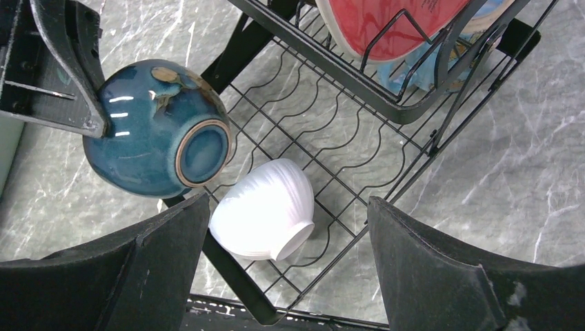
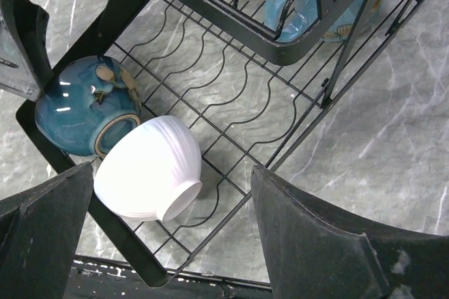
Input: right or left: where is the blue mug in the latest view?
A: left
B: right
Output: A
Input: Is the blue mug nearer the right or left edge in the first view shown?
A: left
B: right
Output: A
